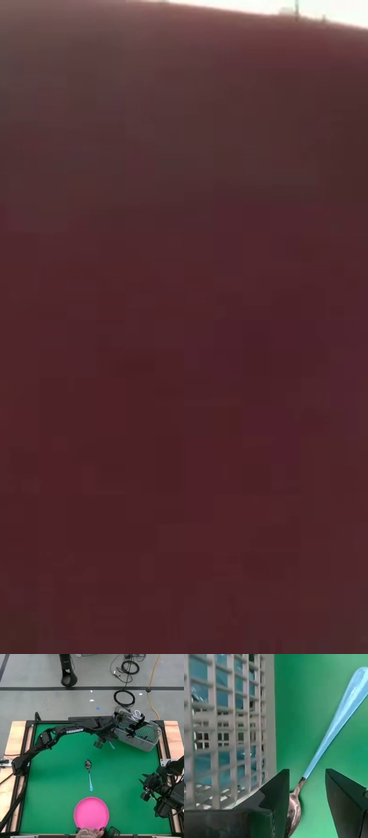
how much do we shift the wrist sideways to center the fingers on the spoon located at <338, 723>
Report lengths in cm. Just about 2.4 cm to the right.
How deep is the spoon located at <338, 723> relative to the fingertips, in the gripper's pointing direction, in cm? Estimated 3.5 cm.
